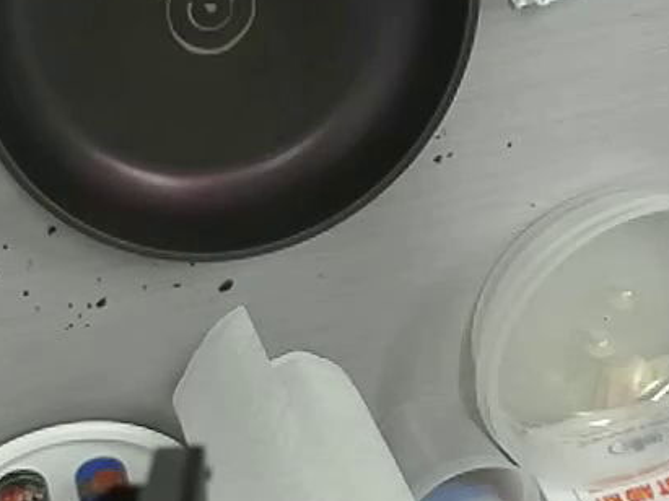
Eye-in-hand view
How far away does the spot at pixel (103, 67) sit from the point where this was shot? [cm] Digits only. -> 72.4
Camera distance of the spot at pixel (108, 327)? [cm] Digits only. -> 83.4
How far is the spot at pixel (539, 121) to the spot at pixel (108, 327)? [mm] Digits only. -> 333
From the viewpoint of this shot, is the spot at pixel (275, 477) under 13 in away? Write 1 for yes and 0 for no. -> 0
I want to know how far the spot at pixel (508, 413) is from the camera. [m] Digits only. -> 0.895
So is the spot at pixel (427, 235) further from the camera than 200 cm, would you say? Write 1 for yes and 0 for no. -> 0
